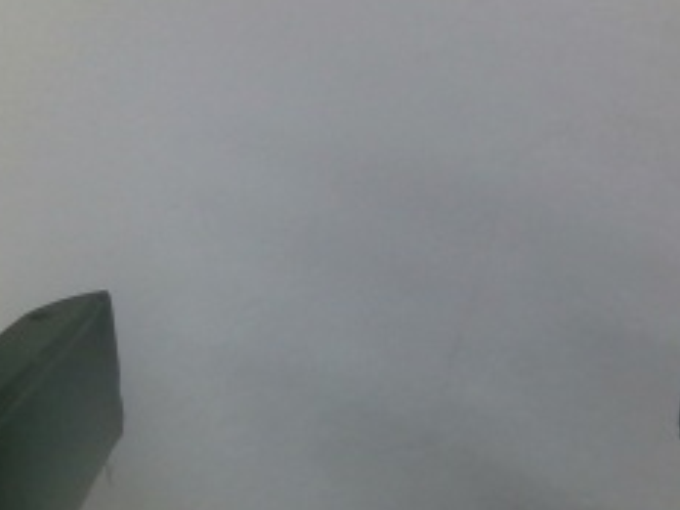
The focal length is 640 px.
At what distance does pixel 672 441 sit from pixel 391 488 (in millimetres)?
63

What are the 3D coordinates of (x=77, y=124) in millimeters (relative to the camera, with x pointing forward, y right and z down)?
(190, -78, -39)

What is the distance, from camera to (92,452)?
3.46 inches

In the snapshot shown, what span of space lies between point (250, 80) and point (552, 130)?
0.307 ft

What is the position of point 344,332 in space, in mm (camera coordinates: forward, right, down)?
(154, 1, 19)

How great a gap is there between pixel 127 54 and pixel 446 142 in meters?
0.106

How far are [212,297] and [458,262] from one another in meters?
0.064

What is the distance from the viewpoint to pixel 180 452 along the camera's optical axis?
0.454ft

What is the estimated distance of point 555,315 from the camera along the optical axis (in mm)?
157

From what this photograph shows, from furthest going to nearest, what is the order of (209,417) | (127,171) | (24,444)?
1. (127,171)
2. (209,417)
3. (24,444)

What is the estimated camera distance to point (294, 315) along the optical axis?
0.515ft

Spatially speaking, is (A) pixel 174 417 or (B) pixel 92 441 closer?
(B) pixel 92 441

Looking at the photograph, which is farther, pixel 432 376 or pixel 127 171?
pixel 127 171

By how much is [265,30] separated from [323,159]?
2.34 inches

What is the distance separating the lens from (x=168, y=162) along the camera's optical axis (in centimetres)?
18.3

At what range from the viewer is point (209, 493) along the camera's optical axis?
0.437ft

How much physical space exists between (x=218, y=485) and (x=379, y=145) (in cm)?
10.4

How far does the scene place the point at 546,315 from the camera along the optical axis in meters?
0.157

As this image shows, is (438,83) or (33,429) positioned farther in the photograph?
(438,83)

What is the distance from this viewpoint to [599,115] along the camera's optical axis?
0.194 metres

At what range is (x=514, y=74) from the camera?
20.5 centimetres

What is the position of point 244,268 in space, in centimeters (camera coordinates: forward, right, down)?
(16.4, -2.4, 0.3)

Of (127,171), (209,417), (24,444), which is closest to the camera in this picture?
(24,444)
